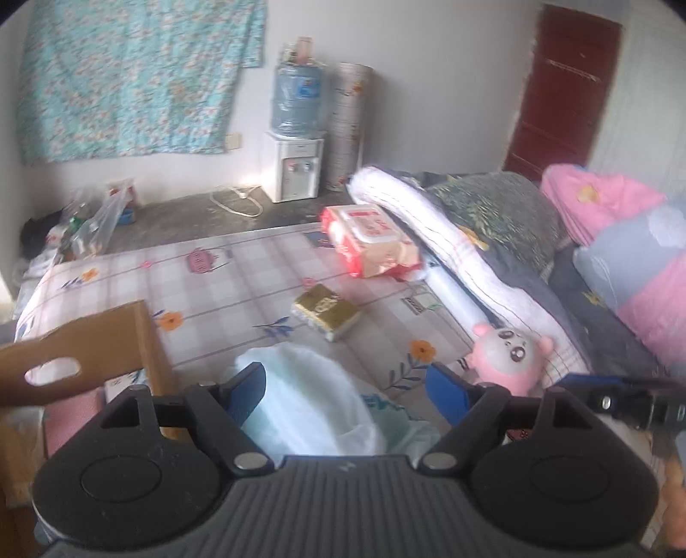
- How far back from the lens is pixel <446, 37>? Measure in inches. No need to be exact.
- 62 in
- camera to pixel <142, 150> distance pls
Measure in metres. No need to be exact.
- 1.31 m
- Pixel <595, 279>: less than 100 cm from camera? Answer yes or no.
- Yes
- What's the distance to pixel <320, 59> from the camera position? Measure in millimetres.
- 1429 mm
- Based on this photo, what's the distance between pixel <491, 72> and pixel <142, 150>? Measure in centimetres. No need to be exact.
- 252 cm
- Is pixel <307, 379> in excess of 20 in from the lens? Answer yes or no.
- No
